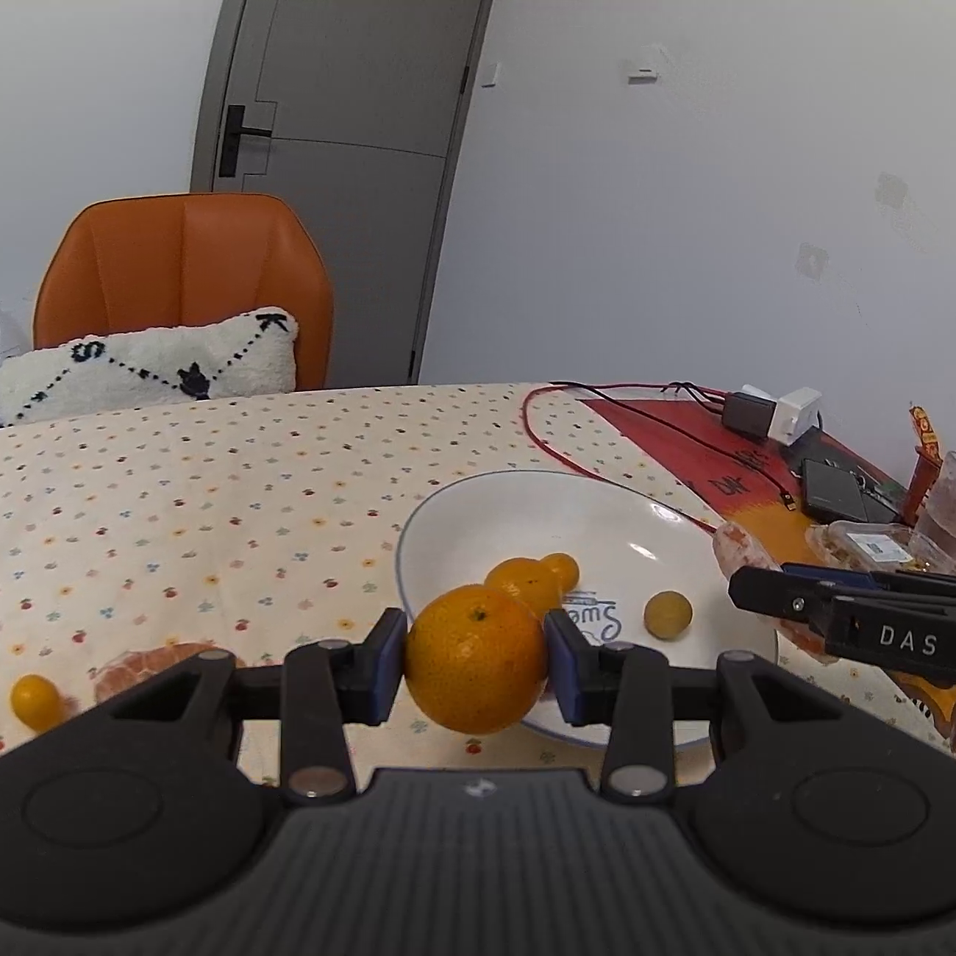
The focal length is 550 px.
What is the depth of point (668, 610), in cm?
27.8
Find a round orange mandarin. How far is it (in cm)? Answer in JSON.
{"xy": [476, 660], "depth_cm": 12.7}
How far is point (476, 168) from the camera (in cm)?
156.2
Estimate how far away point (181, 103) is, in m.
1.132
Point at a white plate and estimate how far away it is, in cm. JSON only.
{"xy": [486, 501], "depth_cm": 32.7}
